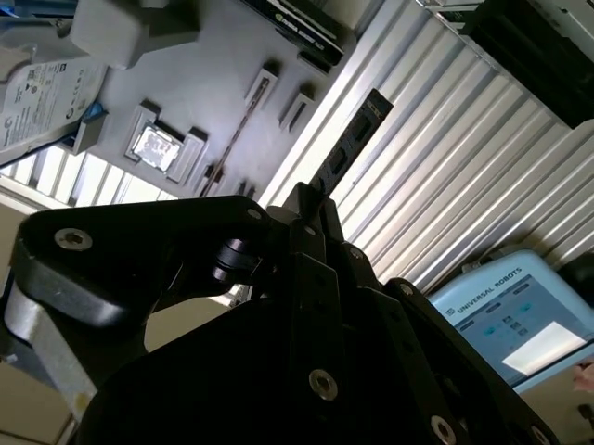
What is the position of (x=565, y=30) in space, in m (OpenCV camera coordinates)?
(0.119, -0.085, 0.161)

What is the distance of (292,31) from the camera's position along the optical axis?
0.767 ft

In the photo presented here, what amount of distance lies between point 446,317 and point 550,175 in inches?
7.17

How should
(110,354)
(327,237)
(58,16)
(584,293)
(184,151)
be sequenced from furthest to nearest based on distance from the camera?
(584,293)
(184,151)
(58,16)
(327,237)
(110,354)

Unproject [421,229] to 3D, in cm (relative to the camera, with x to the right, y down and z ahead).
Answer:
(13.7, 0.8, 39.8)

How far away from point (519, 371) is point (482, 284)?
0.601 ft

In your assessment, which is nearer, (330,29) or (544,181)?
(330,29)

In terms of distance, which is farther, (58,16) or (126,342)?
(58,16)

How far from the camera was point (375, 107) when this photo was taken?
0.136 meters

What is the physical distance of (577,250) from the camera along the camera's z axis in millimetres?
415

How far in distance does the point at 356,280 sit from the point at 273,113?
0.256 metres

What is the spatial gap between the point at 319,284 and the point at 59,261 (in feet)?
0.179

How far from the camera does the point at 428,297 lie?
0.418 m

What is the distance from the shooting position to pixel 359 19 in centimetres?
29.9

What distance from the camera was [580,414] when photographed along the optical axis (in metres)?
1.873

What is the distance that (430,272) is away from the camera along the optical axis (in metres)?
0.427

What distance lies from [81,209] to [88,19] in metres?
0.144

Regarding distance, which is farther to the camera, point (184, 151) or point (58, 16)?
point (184, 151)

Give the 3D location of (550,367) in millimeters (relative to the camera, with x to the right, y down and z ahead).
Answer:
(336, 193, 479)

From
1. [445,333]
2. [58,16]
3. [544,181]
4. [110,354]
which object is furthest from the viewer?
[544,181]

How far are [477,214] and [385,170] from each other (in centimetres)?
11.6

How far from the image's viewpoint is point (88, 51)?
18.3 cm

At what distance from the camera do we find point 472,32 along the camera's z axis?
184 mm
